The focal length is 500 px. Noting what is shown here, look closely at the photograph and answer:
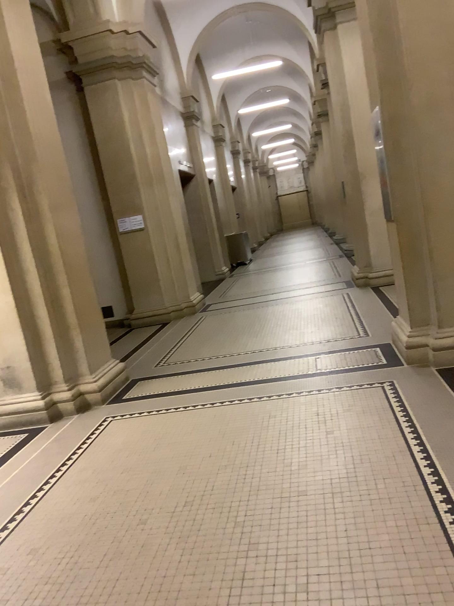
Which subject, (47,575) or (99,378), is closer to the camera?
(47,575)

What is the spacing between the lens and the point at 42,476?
11.0 ft

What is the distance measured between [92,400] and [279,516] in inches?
107

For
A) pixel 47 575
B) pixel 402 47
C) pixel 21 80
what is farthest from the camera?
pixel 21 80

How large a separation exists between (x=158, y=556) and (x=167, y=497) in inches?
19.7

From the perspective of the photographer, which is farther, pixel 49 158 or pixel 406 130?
pixel 49 158

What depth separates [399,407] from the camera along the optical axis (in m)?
3.36

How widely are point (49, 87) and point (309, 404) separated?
3.68m

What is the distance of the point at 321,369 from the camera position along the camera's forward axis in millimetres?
4449

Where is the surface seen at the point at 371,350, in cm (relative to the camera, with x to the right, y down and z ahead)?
(133, 49, 459)

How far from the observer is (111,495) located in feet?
9.61

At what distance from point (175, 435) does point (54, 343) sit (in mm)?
1658

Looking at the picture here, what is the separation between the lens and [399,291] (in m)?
4.26

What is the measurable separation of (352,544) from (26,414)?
334 cm

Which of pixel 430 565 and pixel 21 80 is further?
pixel 21 80

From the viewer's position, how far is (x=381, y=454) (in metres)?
2.80

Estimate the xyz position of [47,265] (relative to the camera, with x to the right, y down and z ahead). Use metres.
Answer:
(-1.62, -0.28, 4.56)

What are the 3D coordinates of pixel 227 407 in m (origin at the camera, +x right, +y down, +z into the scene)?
(0.01, 0.88, 4.01)

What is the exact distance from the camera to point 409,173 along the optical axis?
12.8 feet

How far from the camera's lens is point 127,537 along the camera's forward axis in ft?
8.14

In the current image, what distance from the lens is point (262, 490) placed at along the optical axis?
105 inches

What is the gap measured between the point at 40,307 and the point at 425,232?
3.33 m

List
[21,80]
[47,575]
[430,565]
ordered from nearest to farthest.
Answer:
1. [430,565]
2. [47,575]
3. [21,80]
